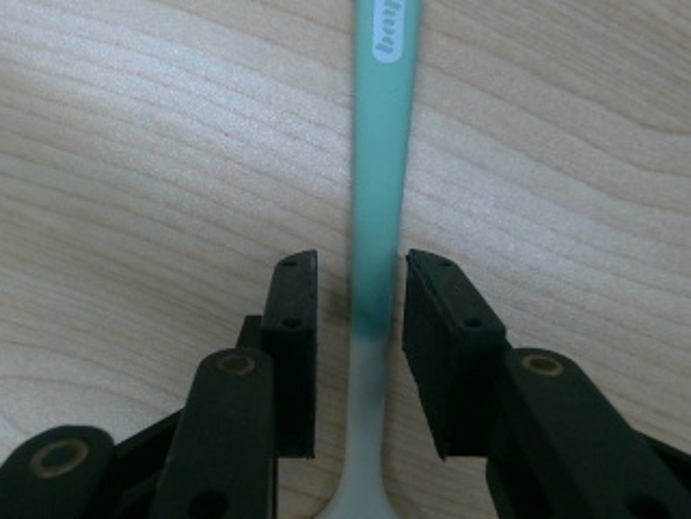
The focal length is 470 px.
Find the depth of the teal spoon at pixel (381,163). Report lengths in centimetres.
11.2 cm
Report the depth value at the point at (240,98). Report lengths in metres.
0.114 m
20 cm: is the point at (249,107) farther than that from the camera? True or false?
false
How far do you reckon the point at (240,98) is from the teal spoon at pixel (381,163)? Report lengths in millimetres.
38 mm
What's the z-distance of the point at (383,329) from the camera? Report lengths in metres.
0.102 m
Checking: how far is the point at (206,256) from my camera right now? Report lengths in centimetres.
11.5 cm
